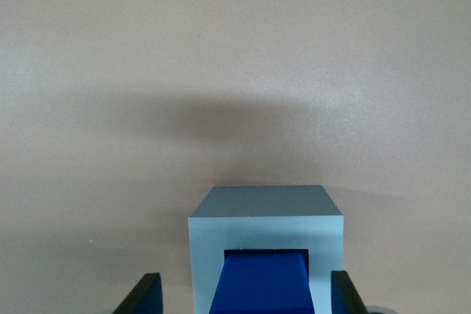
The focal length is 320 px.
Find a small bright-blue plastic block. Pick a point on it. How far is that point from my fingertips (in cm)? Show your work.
Where the fingertips would meet: pixel (249, 272), depth ≈ 15.5 cm
Small bright-blue plastic block: pixel (264, 307), depth ≈ 13.2 cm
Forward = object depth − fingertip depth = 13.2 − 15.5 = -2.3 cm
Right of the fingertips ≈ 0.8 cm
Down from the fingertips ≈ 0.7 cm
Total distance = √(forward² + right² + down²) = √((-2.3)² + 0.8² + 0.7²) = 2.5 cm
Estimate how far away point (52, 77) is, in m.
0.249
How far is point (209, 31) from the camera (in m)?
0.244
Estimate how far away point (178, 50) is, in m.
0.246
